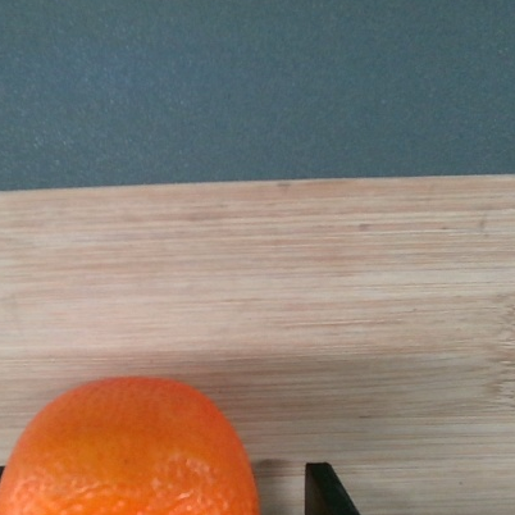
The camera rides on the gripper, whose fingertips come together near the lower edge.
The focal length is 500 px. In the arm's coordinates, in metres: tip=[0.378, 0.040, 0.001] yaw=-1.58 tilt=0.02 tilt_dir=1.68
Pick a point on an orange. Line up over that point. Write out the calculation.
Orange: at (126, 505)
Going straight down, the gripper lands at: (162, 496)
Gap right in the image: about -0.001 m
Gap up in the image: about 0.028 m
Image right, in the arm's axes = (cos(yaw), sin(yaw)) = (cos(-1.58), sin(-1.58)) = (-0.009, -1.000)
Image up, in the arm's axes = (-sin(yaw), cos(yaw)) = (1.000, -0.009)
Move = gap right * image right + gap up * image up = -0.001 * (-0.009, -1.000) + 0.028 * (1.000, -0.009) = (0.028, 0.001) m
Target = tip + move = (0.378, 0.040) + (0.028, 0.001) = (0.406, 0.041) m
Distance to move = sqrt(0.028^2 + 0.001^2) = 0.028 m
Lined up to begin with (within 0.02 m)? 0.028 >= 0.02, so no
